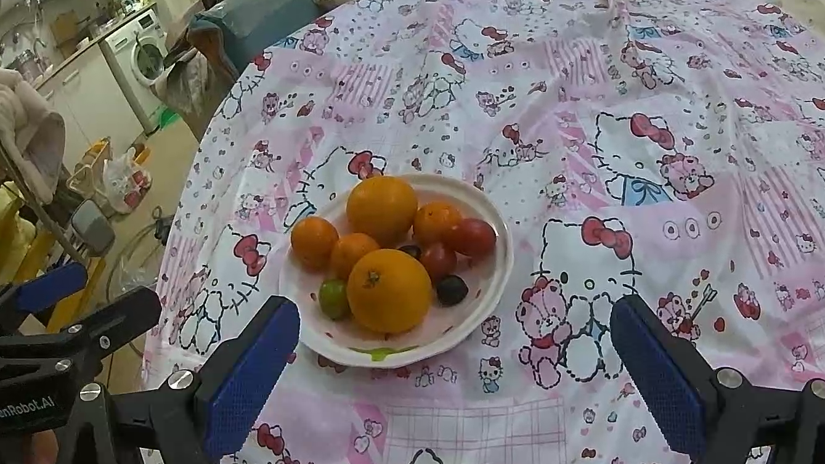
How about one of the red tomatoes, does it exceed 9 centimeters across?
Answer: no
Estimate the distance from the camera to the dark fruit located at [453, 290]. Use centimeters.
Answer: 28.1
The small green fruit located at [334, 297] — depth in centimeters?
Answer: 27.9
